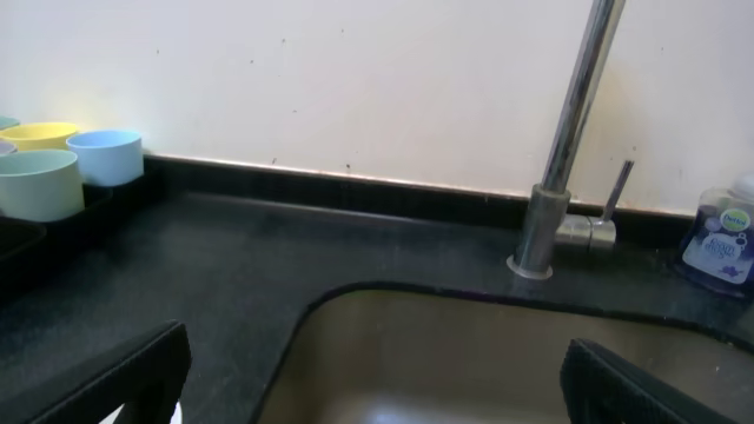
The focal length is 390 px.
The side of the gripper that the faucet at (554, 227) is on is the right.
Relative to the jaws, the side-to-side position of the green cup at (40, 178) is thirty-two centimetres left.
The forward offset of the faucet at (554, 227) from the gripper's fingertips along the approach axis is twenty-six centimetres.
